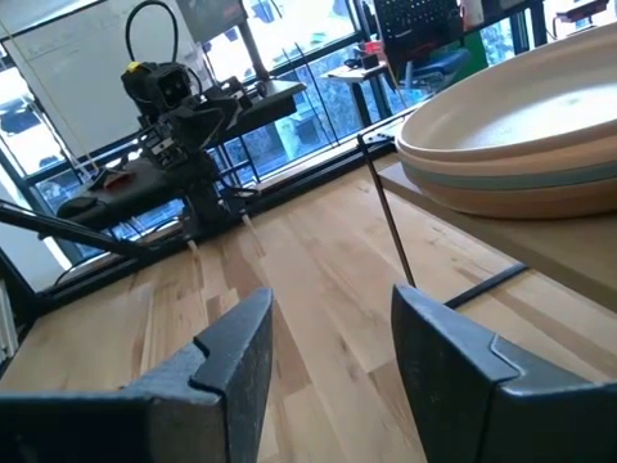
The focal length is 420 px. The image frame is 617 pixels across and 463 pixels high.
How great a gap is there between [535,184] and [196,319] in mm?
444

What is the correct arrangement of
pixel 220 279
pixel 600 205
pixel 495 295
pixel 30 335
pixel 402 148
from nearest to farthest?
pixel 600 205
pixel 402 148
pixel 495 295
pixel 220 279
pixel 30 335

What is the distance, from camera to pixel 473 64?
3.549 meters

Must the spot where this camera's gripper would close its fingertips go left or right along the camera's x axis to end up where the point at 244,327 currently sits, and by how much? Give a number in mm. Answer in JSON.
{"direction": "left", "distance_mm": 19}

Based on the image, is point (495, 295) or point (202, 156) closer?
point (495, 295)

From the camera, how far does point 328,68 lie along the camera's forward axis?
137.85 inches

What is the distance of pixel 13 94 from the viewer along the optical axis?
316.9cm

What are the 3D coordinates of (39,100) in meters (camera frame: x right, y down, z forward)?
(-2.062, -0.997, 3.086)

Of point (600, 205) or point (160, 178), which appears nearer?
point (600, 205)

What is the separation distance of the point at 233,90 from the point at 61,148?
3295 millimetres

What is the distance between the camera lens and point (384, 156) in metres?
0.807

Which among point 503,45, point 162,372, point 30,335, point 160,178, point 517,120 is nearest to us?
point 162,372

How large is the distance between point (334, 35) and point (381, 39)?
103.2 cm

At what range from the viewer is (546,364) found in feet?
0.216

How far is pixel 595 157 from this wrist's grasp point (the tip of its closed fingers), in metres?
0.131

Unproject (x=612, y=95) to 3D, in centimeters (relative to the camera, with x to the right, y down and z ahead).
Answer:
(18.8, -8.4, 26.3)

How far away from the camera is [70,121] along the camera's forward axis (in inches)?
124.63

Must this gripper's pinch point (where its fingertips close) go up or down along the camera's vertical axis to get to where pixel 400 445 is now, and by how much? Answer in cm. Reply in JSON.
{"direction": "down", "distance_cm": 12.9}

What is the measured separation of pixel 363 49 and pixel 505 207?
9.182 feet

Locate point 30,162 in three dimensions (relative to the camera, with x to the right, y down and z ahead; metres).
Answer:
(-2.320, -0.572, 3.360)

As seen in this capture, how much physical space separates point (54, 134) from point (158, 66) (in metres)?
3.202

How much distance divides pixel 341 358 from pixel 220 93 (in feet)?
1.274

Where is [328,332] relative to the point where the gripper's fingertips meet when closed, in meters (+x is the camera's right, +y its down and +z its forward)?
(0.013, 0.083, 0.310)

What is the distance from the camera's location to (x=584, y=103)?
275 millimetres

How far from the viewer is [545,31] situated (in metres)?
2.920

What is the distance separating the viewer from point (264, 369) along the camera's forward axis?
0.288 feet

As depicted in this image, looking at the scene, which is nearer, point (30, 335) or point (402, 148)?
point (402, 148)
